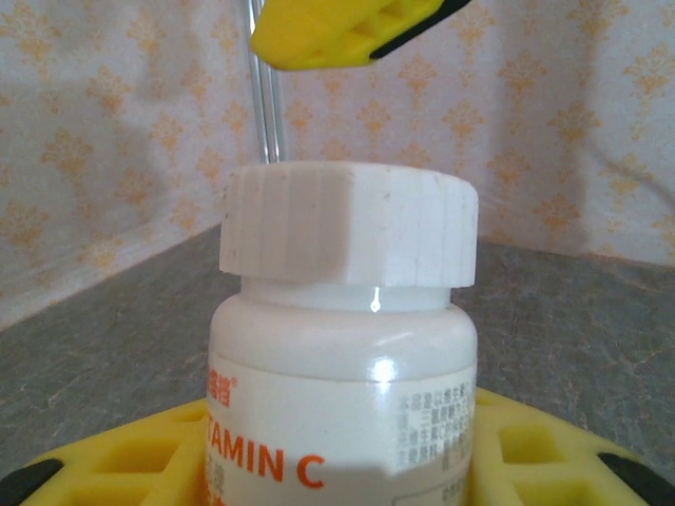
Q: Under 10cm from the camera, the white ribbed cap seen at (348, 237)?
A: Yes.
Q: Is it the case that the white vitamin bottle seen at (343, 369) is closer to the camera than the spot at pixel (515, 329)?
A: Yes.
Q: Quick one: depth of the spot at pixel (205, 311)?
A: 45.6cm from the camera.
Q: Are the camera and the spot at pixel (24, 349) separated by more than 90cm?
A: No.
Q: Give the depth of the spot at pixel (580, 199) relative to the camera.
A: 56.4cm.
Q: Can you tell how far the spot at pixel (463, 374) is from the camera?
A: Roughly 6.2cm.
